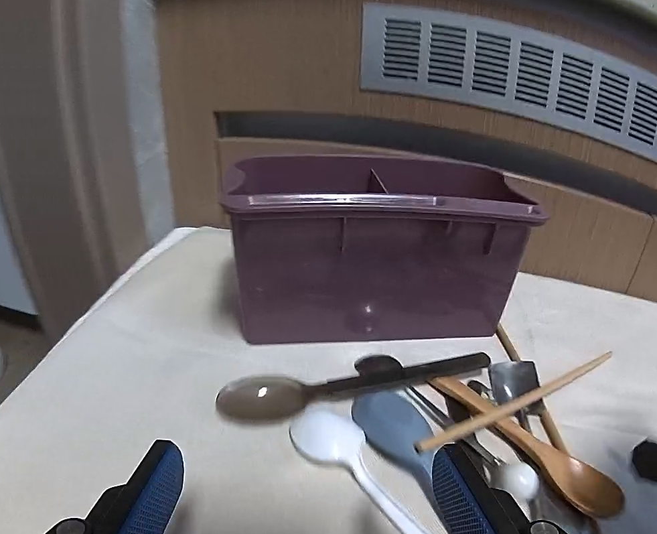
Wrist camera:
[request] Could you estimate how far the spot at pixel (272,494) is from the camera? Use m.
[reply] roughly 0.175 m
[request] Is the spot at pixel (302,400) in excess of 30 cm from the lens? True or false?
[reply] false
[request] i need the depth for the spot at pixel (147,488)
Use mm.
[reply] roughly 79 mm
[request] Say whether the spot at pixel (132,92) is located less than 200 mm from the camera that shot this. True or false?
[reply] false
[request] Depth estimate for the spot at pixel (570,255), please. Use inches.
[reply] roughly 14.2 in
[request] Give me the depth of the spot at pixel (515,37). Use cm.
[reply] roughly 28.0 cm
